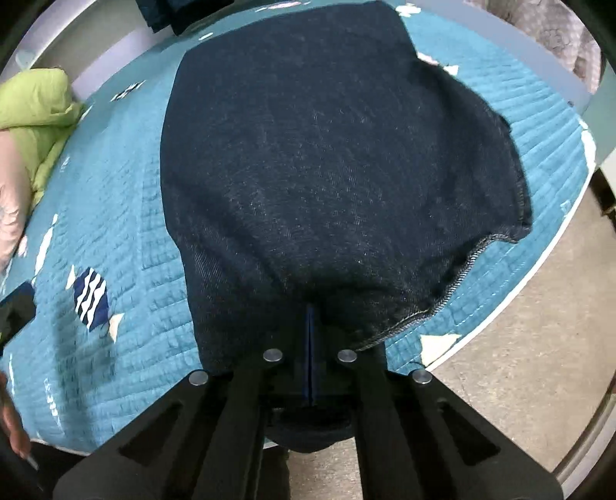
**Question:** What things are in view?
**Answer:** A dark denim item, a blue quilted cover with fish-like patterns, green and pink fabric, a black gripper and a bare floor are in view.

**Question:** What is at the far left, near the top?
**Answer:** It is a bundle of soft, lime green fabric.

**Question:** Tell me how far into the scene the point at (327, 154) sits, measured from the camera. No need to be exact.
**Answer:** 14 cm

**Question:** From the camera, how far is the surface at (394, 202)? No need to be exact.
**Answer:** 13 cm

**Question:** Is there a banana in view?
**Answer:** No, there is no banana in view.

